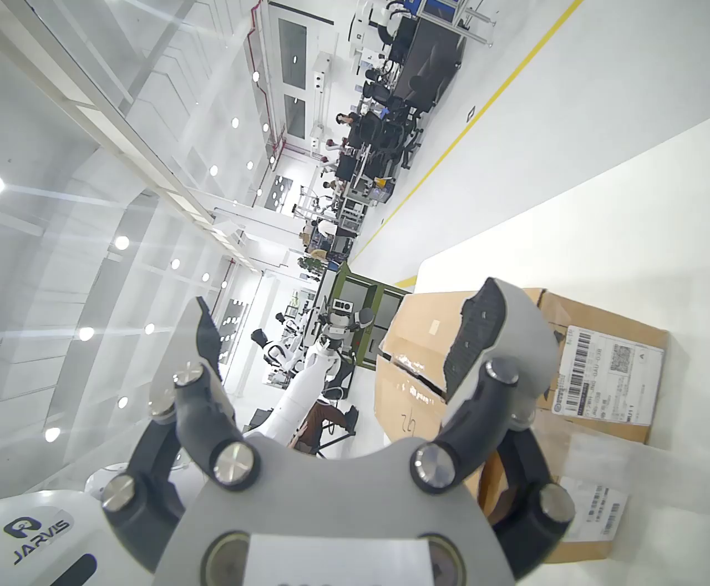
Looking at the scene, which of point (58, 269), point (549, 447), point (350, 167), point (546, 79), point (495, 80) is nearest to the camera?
point (549, 447)

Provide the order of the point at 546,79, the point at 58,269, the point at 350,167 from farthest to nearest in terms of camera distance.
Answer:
the point at 350,167 → the point at 58,269 → the point at 546,79

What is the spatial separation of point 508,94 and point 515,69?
22.3 centimetres

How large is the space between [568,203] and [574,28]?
77.12 inches

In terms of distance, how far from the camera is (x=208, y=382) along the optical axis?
76mm

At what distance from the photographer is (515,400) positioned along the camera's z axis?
7.4 centimetres

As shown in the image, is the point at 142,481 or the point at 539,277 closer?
the point at 142,481

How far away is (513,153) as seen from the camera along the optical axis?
168.6cm

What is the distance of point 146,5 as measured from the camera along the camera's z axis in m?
2.862

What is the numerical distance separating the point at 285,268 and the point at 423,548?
6403 millimetres

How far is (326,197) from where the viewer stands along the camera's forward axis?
5797mm

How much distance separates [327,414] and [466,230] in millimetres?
2254

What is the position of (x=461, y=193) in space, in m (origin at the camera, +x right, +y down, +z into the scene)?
(1.006, -0.770, 2.293)

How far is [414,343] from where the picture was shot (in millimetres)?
405

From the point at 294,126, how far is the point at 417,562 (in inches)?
288.95

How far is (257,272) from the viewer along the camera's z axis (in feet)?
21.031

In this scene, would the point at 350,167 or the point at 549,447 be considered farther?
the point at 350,167

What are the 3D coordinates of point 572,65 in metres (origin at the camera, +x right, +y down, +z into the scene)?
(1.261, -1.202, 1.309)

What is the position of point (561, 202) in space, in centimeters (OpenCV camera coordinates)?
(34.4, -12.5, 40.1)

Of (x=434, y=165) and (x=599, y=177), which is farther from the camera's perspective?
(x=434, y=165)

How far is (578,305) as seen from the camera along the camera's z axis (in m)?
0.211

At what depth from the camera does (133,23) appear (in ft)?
9.196

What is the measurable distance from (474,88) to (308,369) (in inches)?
131.02
